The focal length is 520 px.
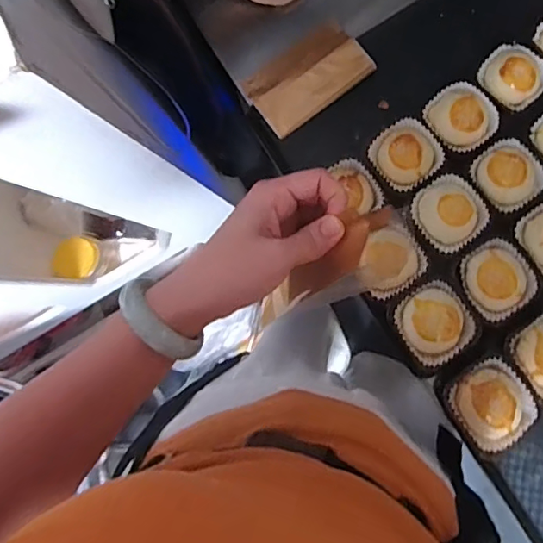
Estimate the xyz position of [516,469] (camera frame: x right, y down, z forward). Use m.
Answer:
(0.239, 0.180, 0.527)

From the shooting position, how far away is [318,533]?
283 mm

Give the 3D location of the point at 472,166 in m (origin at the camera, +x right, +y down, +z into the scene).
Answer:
(0.214, -0.111, 0.515)

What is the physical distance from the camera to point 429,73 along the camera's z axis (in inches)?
21.95

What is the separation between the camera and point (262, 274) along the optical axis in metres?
0.319

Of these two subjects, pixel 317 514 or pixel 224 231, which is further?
pixel 224 231

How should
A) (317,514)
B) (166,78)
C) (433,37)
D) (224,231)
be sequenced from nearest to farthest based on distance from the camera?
(317,514)
(224,231)
(433,37)
(166,78)

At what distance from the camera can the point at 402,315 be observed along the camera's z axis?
0.522 metres

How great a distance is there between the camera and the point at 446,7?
1.806 ft

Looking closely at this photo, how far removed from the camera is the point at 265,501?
0.287m

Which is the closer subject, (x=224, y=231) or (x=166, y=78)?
(x=224, y=231)

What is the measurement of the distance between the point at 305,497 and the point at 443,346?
25.6 centimetres

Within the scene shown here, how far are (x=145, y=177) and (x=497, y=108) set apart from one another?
431mm

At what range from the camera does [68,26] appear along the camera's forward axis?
556mm

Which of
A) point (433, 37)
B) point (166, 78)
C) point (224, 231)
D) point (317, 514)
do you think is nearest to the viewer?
point (317, 514)

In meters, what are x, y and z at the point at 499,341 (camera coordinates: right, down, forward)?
(0.224, 0.063, 0.507)

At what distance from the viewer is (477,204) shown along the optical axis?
50.2 centimetres

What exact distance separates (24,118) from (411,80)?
39.1 cm

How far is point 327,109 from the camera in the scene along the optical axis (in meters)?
0.567

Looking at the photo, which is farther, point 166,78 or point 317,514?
point 166,78

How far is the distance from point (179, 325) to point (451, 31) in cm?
46.3

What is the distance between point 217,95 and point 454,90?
416mm

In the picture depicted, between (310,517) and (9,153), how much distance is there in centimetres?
39.2
